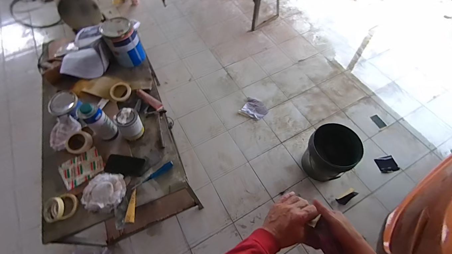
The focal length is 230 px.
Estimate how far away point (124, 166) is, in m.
0.99
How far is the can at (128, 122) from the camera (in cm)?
103.1
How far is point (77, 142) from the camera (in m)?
1.01
